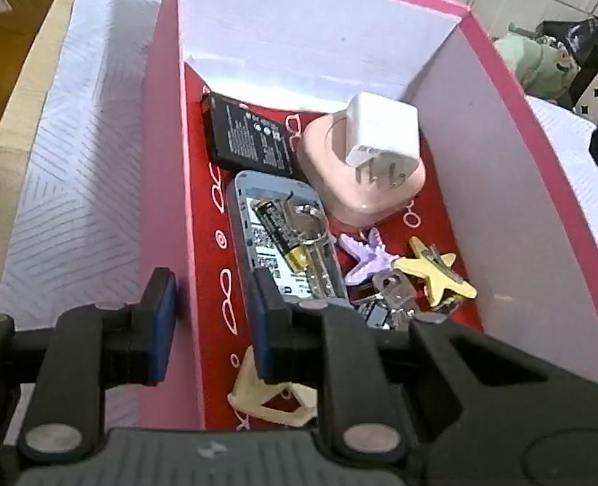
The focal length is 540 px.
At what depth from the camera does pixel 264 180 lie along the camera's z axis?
30.5 centimetres

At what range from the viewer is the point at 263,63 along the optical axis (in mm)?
351

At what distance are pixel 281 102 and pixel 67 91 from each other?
0.148 meters

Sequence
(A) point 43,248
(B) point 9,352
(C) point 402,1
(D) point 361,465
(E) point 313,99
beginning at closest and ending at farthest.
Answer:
(D) point 361,465, (B) point 9,352, (A) point 43,248, (C) point 402,1, (E) point 313,99

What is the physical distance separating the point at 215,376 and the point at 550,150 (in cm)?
21.2

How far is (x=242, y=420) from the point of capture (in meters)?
0.222

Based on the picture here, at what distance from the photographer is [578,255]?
25.8 cm

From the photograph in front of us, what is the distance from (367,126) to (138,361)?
0.801ft

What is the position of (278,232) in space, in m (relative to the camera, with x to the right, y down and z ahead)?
(-0.011, -0.006, 0.286)

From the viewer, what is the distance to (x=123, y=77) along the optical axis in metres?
0.330

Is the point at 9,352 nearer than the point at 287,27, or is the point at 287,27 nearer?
the point at 9,352

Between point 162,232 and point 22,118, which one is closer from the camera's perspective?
point 162,232

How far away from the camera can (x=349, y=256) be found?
320 mm

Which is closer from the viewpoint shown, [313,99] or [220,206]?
[220,206]

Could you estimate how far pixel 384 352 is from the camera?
0.098m

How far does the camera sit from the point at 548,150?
0.282 metres

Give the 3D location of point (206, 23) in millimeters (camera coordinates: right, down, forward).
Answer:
(-56, -137, 317)

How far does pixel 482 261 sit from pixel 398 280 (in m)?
0.064

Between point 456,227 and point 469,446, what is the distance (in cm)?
30.6

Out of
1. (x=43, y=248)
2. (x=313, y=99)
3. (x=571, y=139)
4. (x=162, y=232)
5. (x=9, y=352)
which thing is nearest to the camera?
(x=9, y=352)

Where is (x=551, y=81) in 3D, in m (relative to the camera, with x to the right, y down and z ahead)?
(0.633, -0.365, 1.186)

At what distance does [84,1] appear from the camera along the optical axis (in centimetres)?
35.4
